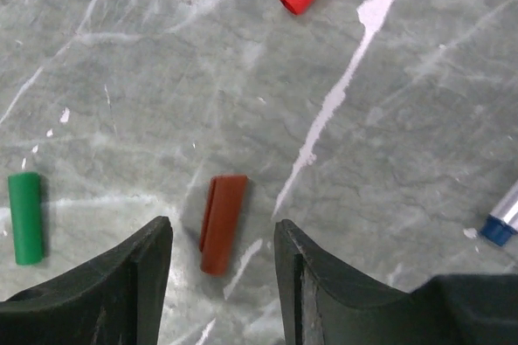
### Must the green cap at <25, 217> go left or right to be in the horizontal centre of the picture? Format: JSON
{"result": "right"}

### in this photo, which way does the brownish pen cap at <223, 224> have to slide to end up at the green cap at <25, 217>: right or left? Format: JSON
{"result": "left"}

